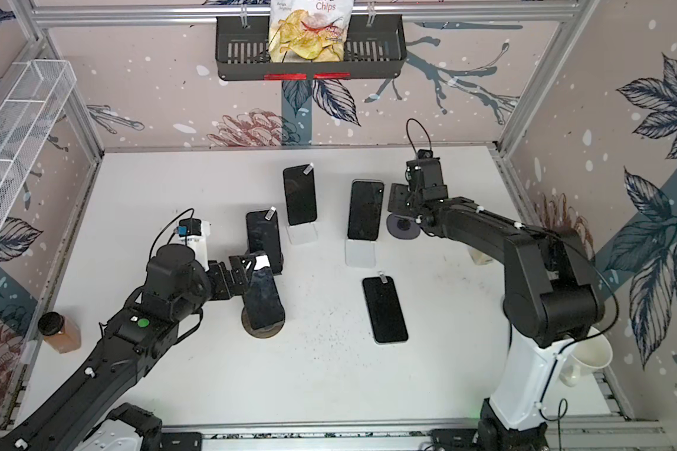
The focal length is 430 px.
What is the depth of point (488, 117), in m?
1.209
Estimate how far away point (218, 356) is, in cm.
85.9
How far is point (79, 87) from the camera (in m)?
1.115
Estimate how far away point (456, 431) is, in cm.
76.2
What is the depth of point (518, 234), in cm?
57.1
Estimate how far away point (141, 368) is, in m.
0.557
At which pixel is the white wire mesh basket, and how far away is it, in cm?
(29, 109), 89.0 cm
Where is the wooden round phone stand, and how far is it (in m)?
(263, 332), 0.865 m
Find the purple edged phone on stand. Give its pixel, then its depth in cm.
(264, 234), 93.3 cm
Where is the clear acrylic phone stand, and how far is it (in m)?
(359, 253), 1.008 m
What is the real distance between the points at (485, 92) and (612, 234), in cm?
46.5
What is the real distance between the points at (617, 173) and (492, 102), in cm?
39.7
